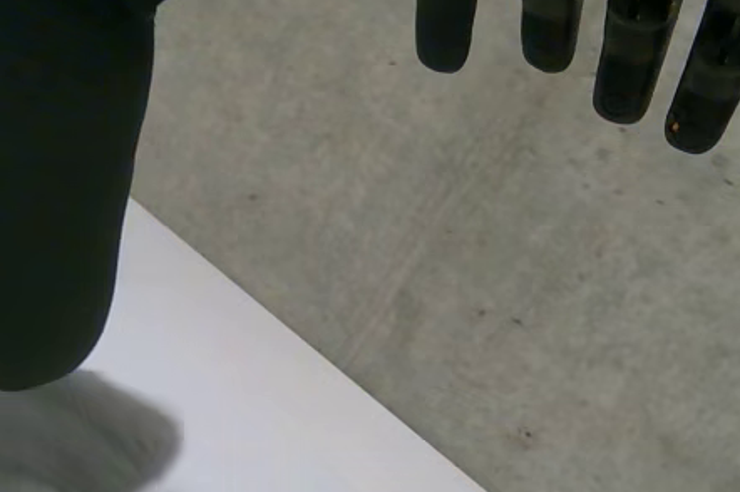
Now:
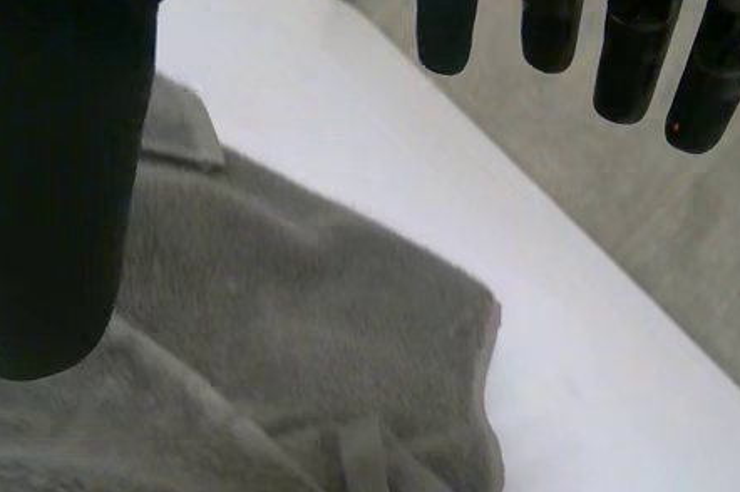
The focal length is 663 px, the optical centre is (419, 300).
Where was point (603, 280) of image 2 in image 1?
[328, 390]
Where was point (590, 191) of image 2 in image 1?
[308, 305]
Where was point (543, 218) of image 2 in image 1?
[265, 337]
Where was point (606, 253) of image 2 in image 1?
[331, 361]
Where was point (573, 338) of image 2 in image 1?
[298, 460]
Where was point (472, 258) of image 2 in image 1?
[190, 396]
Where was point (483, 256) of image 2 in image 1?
[201, 392]
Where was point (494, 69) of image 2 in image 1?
[205, 194]
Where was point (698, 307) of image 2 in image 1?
[416, 401]
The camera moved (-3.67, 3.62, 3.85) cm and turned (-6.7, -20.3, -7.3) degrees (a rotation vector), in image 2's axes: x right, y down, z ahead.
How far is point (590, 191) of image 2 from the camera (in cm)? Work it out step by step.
Same point in image 1: (308, 305)
Lens distortion: small
Corrected for the turn = (308, 305) rotated by (6.7, 20.3, 7.3) degrees = (550, 227)
Shift in x = 550 − 590 = -40 px
Pixels from centre = 550 − 419 = 131 px
Depth = (focal length × move right − pixels from centre × move ahead) / shift = (663 × (-3.67) − 131 × 3.85) / (-40) = (-2433.21 − 504.35) / (-40) = -2937.56 / (-40) = 73.4 cm
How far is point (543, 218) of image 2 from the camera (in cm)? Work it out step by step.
Same point in image 1: (265, 337)
Lens distortion: small
Corrected for the turn = (265, 337) rotated by (6.7, 20.3, 7.3) degrees = (504, 254)
Shift in x = 504 − 543 = -39 px
Pixels from centre = 504 − 419 = 85 px
Depth = (focal length × move right − pixels from centre × move ahead) / shift = (663 × (-3.67) − 85 × 3.85) / (-39) = (-2433.21 − 327.25) / (-39) = -2760.46 / (-39) = 70.8 cm
